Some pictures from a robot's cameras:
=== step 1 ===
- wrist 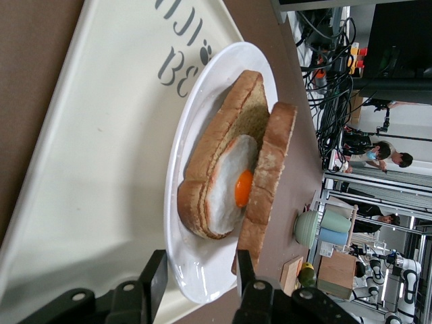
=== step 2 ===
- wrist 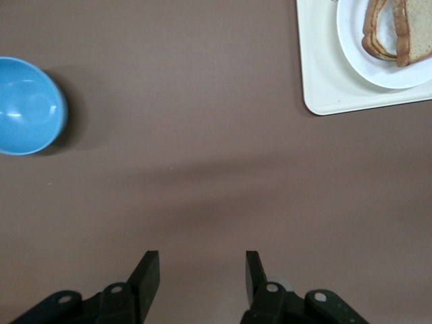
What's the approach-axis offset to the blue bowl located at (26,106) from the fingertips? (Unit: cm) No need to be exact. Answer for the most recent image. 25 centimeters
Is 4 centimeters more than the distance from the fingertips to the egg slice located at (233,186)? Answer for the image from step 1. No
